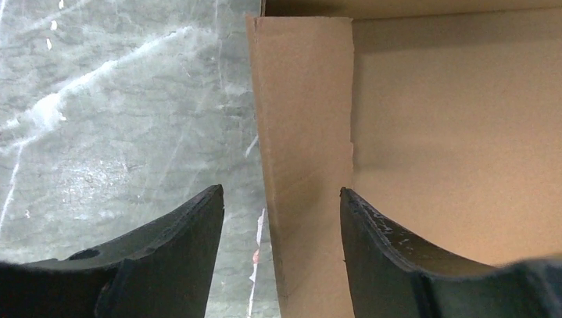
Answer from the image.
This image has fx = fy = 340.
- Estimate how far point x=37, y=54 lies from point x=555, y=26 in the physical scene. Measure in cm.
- 27 cm
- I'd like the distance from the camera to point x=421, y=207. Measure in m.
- Maybe 0.21 m.
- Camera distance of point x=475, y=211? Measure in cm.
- Approximately 21 cm.
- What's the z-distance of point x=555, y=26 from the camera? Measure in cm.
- Its depth is about 18 cm.
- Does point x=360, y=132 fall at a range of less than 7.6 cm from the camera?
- Nope.
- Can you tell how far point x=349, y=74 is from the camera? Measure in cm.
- I'd estimate 17 cm.
